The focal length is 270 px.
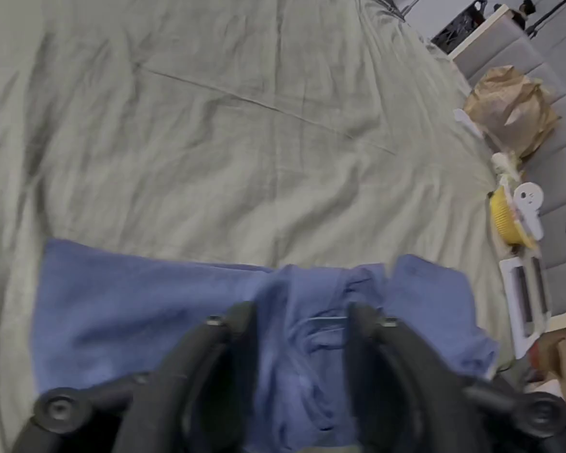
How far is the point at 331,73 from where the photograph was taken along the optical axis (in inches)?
14.79

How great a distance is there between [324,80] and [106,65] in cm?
29.0

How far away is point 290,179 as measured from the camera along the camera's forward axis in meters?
0.266

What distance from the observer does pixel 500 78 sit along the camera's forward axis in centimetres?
54.5

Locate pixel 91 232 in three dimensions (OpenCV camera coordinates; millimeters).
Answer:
(-135, 8, 166)

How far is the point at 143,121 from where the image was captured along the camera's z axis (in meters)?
0.211

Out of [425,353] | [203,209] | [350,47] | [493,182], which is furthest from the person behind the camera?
[493,182]

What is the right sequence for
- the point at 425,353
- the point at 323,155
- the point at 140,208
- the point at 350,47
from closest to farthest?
1. the point at 425,353
2. the point at 140,208
3. the point at 323,155
4. the point at 350,47

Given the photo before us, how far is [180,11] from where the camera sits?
273 mm

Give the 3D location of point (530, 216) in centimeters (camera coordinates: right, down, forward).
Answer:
(53.7, 0.0, 44.0)

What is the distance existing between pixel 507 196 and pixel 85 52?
0.744 metres

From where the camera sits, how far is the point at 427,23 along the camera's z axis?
2.092m

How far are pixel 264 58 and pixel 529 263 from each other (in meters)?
0.782

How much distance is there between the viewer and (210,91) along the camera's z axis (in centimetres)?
25.5

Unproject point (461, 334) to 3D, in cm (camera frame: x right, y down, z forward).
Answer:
(17.2, 11.3, 22.3)

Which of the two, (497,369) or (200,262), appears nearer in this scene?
(200,262)

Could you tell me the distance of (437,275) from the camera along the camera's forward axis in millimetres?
264

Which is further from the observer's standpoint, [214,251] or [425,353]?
[214,251]

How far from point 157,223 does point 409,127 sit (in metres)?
0.433

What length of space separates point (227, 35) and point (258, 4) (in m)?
0.148

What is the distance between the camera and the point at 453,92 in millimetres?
672

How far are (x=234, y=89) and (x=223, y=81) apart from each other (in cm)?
1.7

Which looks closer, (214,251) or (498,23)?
(214,251)
